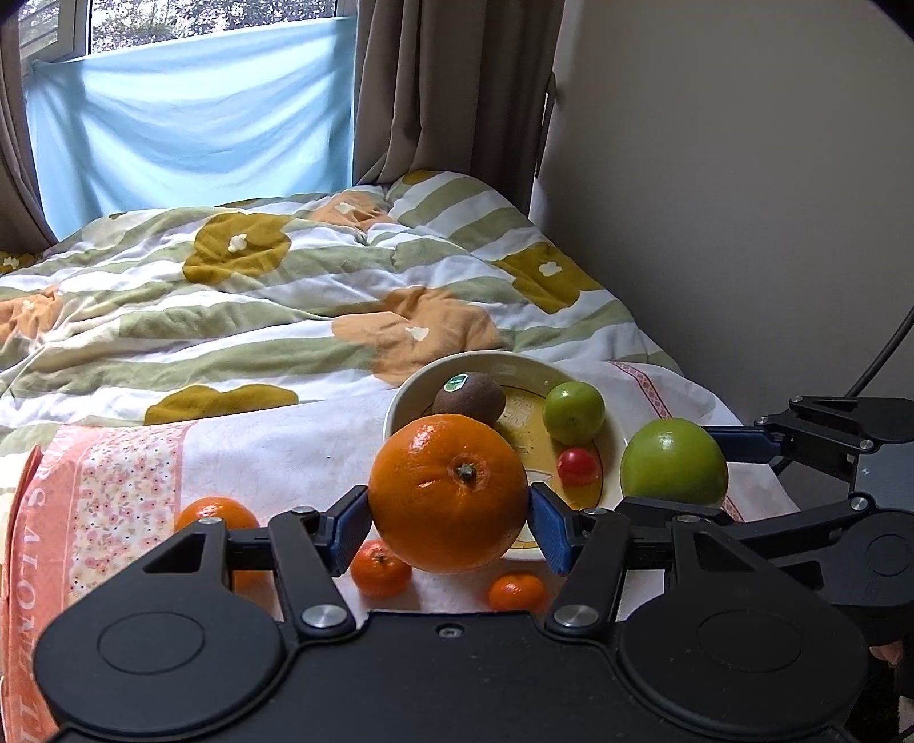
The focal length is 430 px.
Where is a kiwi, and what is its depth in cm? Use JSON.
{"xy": [471, 393], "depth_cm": 33.4}
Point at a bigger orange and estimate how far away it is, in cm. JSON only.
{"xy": [445, 483], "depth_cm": 12.6}
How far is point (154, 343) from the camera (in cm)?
63.7
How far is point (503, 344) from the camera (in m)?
0.745
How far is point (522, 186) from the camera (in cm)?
134.1
